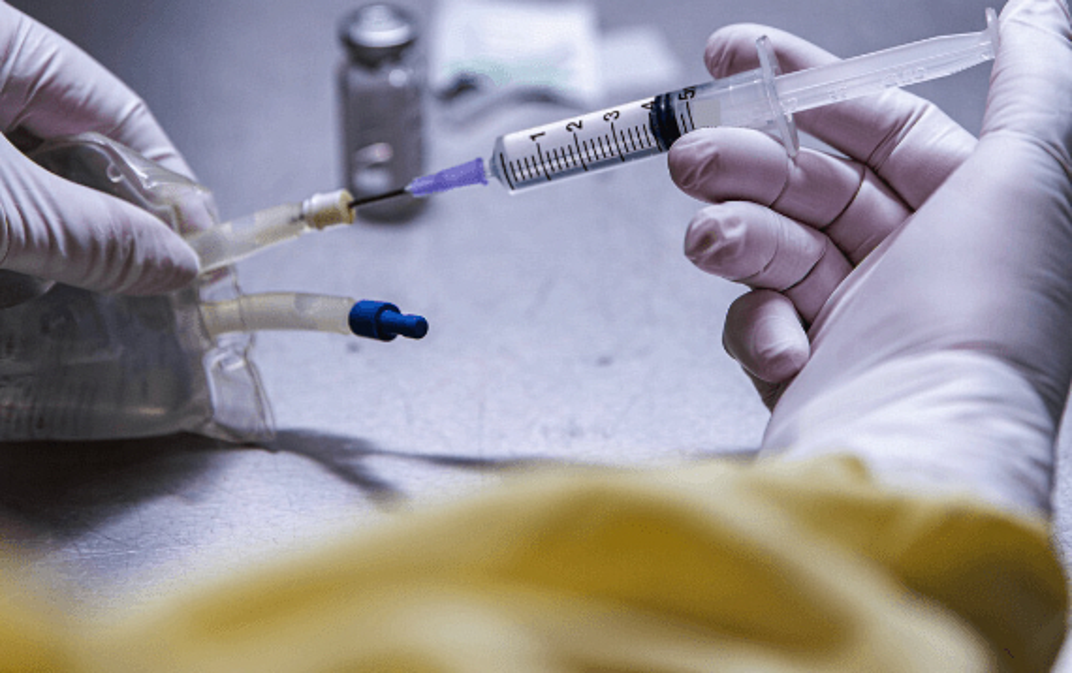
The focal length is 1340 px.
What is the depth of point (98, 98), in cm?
33.2
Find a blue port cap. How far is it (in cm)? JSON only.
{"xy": [384, 322], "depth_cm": 29.1}
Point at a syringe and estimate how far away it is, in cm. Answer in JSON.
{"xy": [706, 111], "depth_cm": 30.6}
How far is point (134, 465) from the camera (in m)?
0.315
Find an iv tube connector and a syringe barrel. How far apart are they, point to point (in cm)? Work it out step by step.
Iv tube connector: at (311, 316), depth ≈ 31.0 cm
Syringe barrel: at (642, 128), depth ≈ 31.1 cm
Gap across the image ≈ 8.8 cm
Depth gap = 31.1 − 31.0 = 0.1 cm
Total distance = √(gap across the image² + depth gap²) = √(8.8² + 0.1²) = 8.8 cm
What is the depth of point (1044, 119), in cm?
27.4
